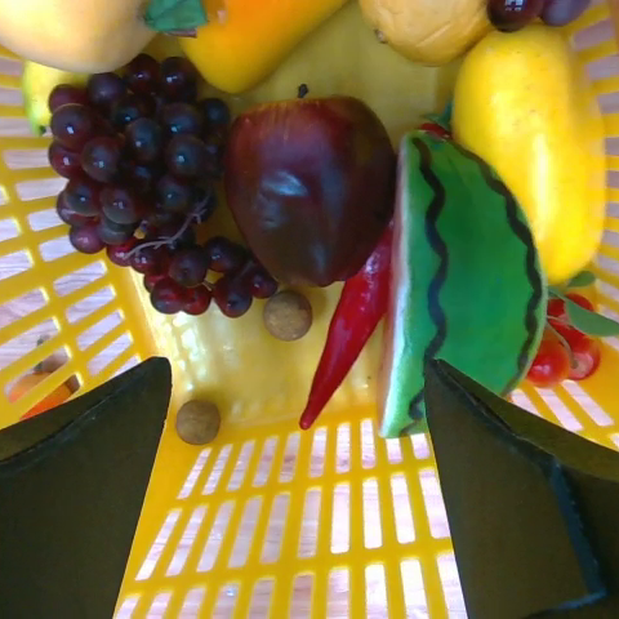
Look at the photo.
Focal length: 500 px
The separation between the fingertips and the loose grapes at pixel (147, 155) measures 12.0 cm.
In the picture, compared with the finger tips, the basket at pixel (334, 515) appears lower.
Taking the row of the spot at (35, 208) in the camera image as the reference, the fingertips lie below it.
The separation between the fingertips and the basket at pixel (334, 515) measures 11.1 cm.
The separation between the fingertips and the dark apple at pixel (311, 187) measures 8.5 cm.
